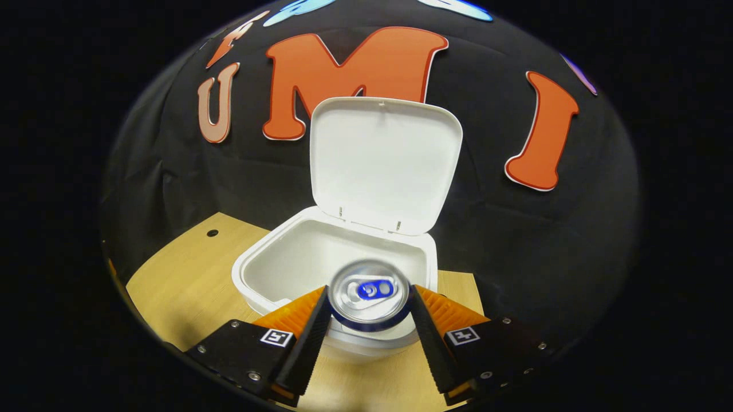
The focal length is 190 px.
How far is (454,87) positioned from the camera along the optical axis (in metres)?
0.205

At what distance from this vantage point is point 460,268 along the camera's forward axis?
0.472 meters

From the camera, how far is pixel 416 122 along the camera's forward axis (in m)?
0.182

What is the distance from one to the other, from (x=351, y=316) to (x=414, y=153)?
20.1cm

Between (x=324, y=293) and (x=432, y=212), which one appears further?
(x=432, y=212)

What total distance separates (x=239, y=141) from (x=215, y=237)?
14.79 inches

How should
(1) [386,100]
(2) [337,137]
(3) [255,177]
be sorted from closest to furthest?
1. (1) [386,100]
2. (2) [337,137]
3. (3) [255,177]

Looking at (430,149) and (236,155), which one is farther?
(236,155)

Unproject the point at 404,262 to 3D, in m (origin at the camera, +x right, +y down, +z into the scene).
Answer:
(0.060, 0.097, 0.287)

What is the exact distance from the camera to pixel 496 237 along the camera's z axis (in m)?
0.374

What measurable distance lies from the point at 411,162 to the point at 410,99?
13.2 cm

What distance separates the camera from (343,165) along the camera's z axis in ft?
0.787

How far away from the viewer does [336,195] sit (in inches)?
10.61

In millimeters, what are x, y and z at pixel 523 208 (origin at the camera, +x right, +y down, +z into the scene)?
(355, -7, 306)

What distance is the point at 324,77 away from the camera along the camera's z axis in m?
0.226

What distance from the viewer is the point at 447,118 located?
0.168 meters

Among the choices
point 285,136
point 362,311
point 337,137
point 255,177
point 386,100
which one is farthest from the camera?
point 255,177

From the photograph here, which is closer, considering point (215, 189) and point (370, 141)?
point (370, 141)

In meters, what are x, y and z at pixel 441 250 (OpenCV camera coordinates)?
(0.193, 0.120, 0.443)

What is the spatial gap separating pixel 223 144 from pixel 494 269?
3.012 ft

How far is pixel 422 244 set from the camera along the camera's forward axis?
258 millimetres

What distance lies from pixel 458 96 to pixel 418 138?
14.4cm

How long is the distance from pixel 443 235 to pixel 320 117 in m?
0.377
